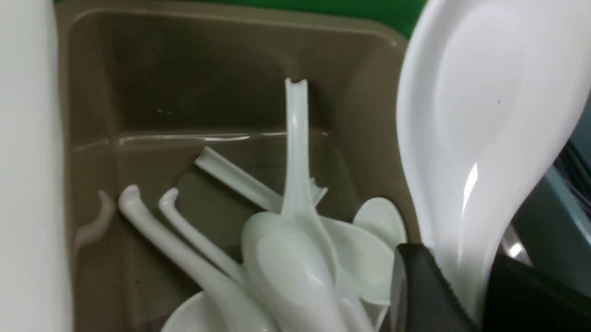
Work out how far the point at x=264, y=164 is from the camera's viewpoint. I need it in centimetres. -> ~31.3 centimetres.
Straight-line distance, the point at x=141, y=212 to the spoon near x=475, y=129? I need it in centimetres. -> ~20.1 centimetres.
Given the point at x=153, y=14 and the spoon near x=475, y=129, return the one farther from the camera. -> The point at x=153, y=14.
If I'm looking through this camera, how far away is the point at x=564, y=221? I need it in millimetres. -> ~270 millimetres.
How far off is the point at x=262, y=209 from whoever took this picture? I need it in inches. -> ~11.4 inches.
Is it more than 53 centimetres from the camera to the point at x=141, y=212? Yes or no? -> No.
